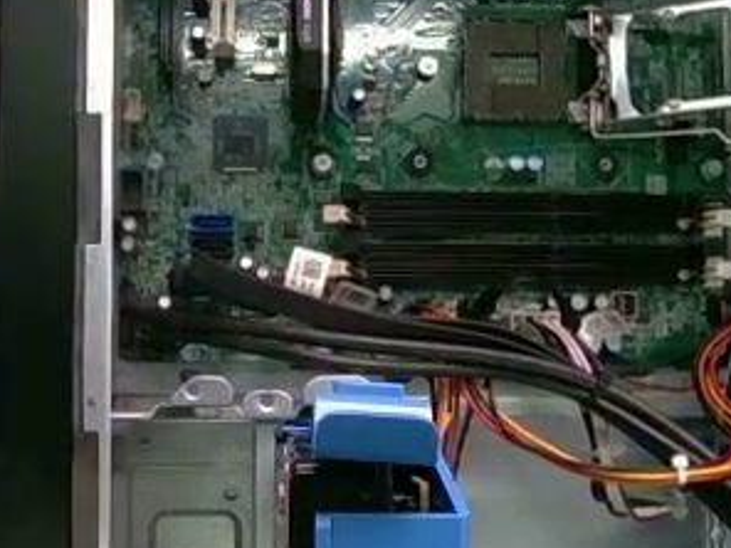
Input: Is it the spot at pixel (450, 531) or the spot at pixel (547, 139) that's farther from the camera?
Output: The spot at pixel (547, 139).
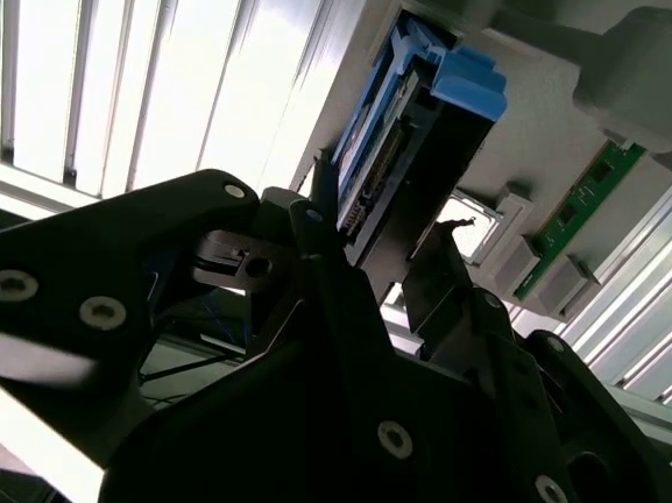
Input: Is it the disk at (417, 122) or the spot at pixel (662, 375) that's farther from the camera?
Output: The spot at pixel (662, 375).
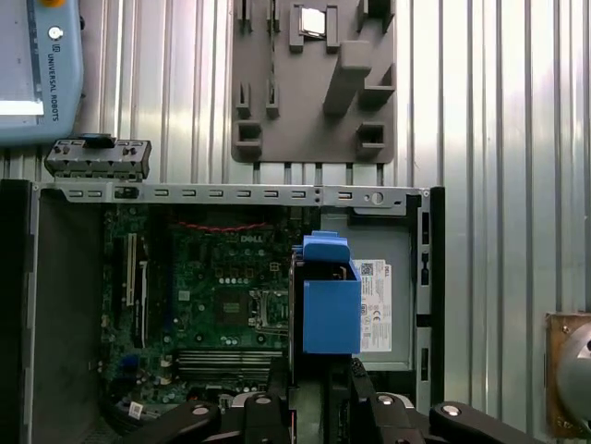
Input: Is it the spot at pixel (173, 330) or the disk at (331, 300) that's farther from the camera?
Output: The spot at pixel (173, 330).
